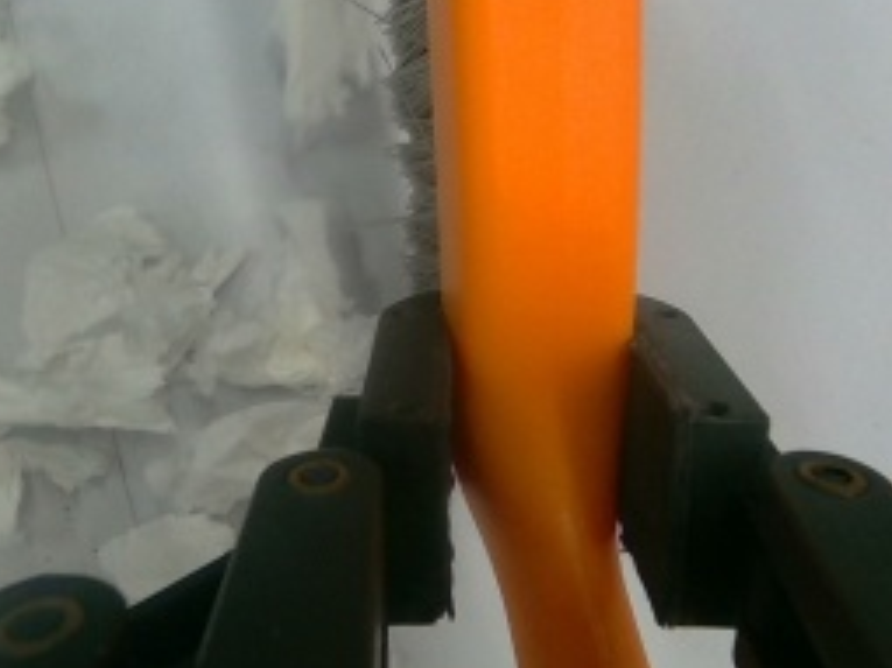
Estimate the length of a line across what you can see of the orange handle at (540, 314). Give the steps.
Physical span ≈ 2.2 cm
Opposite edges: (450, 317), (631, 311)
Span in pixels = sqrt((631 - 450)^2 + (317 - 311)^2) = 181 px
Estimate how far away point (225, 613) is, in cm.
5.4
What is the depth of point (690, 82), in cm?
20.4
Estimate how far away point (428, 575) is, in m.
0.079
